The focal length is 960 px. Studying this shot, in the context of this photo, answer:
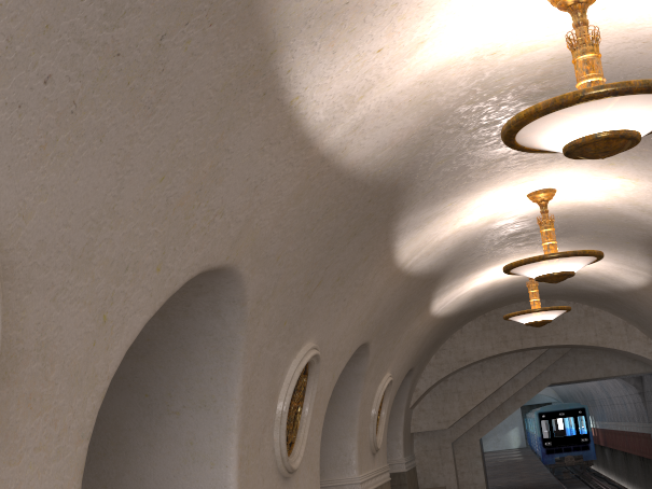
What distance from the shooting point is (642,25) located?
5.85m

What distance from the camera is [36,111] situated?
3.24 m

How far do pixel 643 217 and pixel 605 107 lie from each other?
6440mm

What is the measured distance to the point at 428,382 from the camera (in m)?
19.3

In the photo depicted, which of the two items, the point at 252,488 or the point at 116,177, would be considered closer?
the point at 116,177

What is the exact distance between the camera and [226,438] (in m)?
7.00

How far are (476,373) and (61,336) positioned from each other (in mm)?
16699

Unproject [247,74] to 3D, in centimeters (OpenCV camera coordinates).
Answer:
(-36, -77, 439)

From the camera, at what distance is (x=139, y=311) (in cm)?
475

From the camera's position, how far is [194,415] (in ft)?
23.0

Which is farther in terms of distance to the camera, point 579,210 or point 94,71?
point 579,210

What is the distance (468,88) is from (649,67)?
4.09 feet

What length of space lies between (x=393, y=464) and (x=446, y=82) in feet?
44.4

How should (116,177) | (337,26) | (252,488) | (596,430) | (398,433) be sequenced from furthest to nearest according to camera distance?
1. (596,430)
2. (398,433)
3. (252,488)
4. (337,26)
5. (116,177)

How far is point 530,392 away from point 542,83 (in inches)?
610

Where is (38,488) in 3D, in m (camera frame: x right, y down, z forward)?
(-1.22, 1.03, 3.97)

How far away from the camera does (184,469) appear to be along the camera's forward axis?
705cm

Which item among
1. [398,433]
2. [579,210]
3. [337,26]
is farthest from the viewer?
[398,433]

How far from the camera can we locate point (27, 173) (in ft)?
11.0

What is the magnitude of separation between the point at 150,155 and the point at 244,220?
1.49 m

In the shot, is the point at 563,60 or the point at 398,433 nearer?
the point at 563,60

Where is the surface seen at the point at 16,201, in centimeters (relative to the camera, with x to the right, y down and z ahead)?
(-110, -15, 337)

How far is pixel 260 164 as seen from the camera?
524cm
